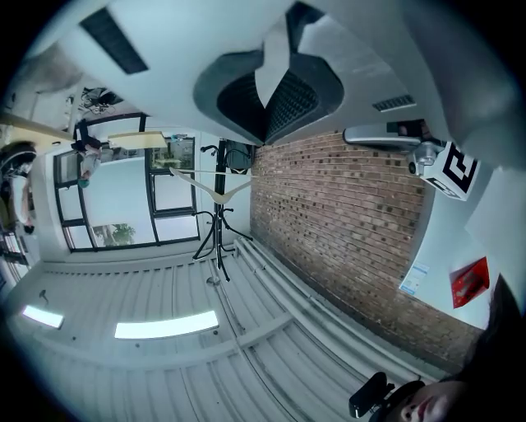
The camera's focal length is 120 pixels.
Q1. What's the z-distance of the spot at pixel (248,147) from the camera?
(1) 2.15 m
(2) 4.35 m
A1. (1)

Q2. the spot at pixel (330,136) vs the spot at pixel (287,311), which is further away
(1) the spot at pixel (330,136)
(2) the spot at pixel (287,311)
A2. (2)

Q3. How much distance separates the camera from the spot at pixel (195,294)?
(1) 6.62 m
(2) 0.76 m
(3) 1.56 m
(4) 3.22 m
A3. (3)

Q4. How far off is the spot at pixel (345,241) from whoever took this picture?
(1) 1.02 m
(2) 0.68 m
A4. (1)

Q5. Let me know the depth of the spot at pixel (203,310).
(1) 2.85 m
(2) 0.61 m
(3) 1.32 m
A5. (3)

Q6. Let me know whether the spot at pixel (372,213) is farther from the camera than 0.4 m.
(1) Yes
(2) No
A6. (1)

